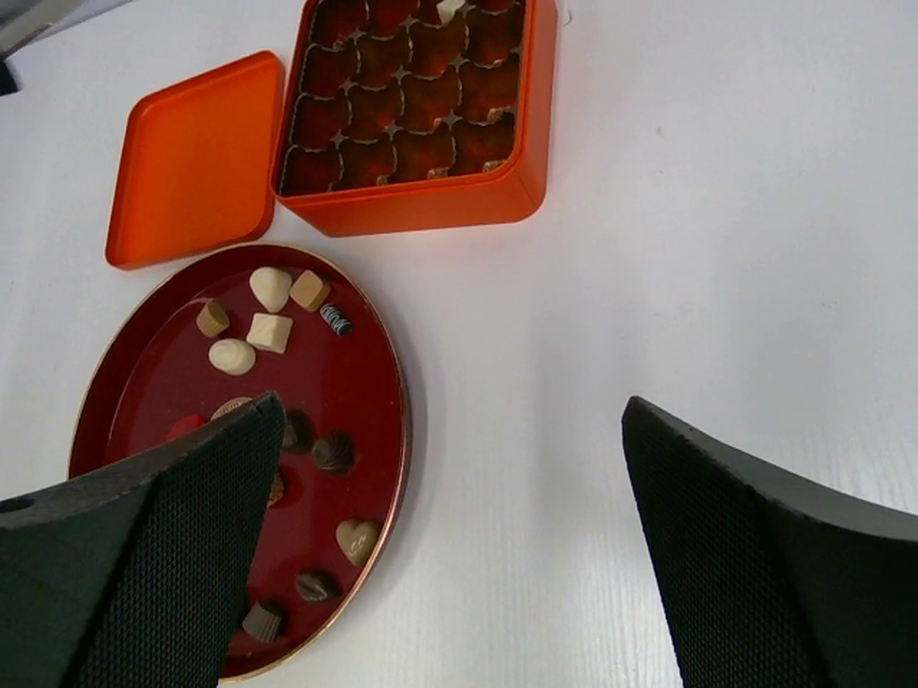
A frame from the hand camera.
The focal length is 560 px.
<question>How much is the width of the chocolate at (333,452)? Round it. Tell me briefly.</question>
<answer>Approximately 3 centimeters.</answer>
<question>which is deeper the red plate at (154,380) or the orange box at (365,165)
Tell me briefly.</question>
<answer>Looks like the red plate.</answer>
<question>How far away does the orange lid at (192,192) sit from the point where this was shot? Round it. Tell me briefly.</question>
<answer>Maybe 51 centimeters.</answer>
